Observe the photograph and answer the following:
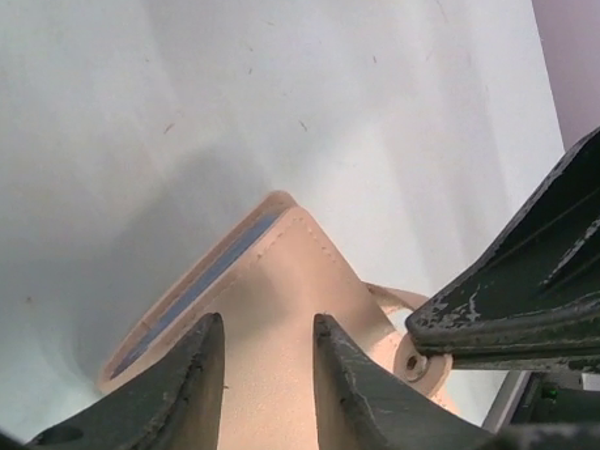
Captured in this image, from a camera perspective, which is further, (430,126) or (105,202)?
(430,126)

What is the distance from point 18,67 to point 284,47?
0.377 ft

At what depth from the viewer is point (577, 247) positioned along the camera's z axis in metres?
0.145

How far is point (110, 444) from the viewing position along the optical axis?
66 mm

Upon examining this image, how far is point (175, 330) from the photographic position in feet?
0.480

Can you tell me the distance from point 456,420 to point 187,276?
10.8cm

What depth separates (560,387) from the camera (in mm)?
410

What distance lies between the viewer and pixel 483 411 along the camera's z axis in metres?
0.343

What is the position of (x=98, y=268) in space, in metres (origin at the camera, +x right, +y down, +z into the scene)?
(-0.056, 0.012, 0.154)

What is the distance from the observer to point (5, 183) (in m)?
0.137

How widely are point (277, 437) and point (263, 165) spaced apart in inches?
3.89

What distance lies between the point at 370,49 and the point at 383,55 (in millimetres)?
12

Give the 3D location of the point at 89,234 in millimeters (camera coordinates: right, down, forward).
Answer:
(-59, 3, 153)

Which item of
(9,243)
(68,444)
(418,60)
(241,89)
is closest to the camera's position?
(68,444)

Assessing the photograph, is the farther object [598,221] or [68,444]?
[598,221]

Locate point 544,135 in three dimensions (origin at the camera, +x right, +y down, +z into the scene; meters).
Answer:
(0.212, -0.077, 0.505)

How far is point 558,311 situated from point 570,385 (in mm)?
345

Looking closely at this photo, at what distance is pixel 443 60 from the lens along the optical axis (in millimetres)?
356

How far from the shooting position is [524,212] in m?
0.164

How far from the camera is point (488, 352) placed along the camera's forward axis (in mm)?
152

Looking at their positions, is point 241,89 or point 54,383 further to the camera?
point 241,89

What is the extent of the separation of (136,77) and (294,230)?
0.227ft

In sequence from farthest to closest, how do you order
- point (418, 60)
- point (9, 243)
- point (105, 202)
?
1. point (418, 60)
2. point (105, 202)
3. point (9, 243)
